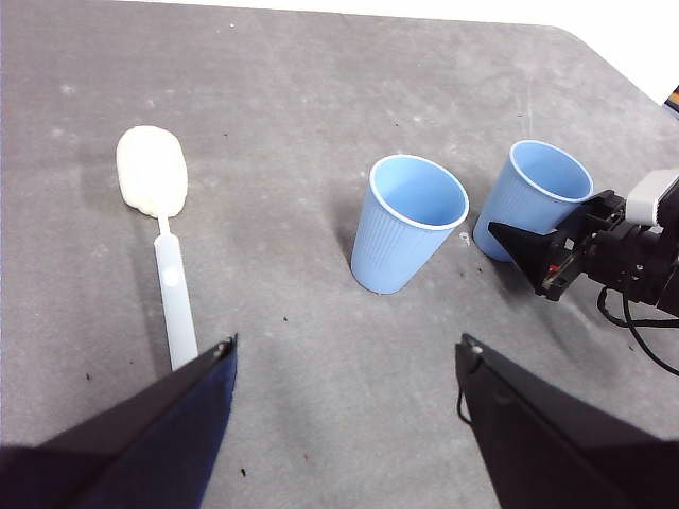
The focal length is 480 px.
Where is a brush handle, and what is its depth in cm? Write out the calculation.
Location: (168, 253)
Opposite edges: (162, 302), (188, 298)
Apparent size = √((188 − 162)² + (302 − 298)²) = 26 px
True size ≈ 1.9 cm
Distance = focal length × true size ÷ apparent size = 480 × 1.9 ÷ 26 = 35.1 cm
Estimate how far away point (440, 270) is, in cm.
47.9
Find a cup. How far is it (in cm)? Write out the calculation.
Location: (416, 202)
Opposite edges: (351, 267), (440, 168)
Apparent size = √((440 − 351)² + (267 − 168)²) = 133 px
True size ≈ 11.7 cm
Distance = focal length × true size ÷ apparent size = 480 × 11.7 ÷ 133 = 42.2 cm
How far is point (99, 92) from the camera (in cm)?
51.3
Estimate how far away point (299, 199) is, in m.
0.492
